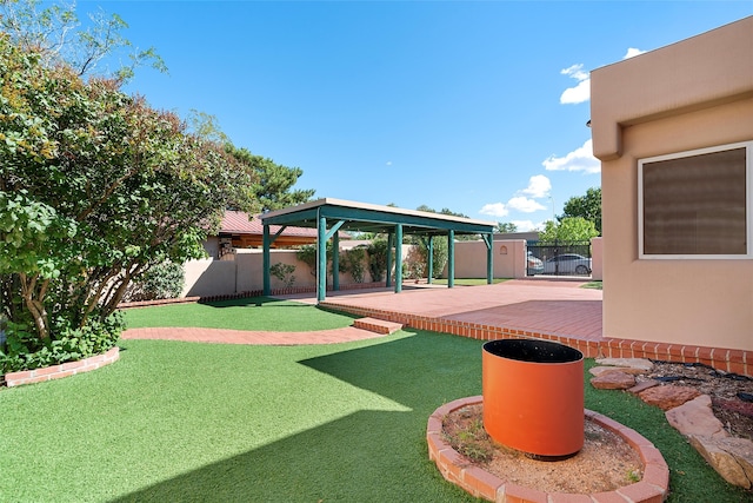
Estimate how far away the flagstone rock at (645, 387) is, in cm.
368.6
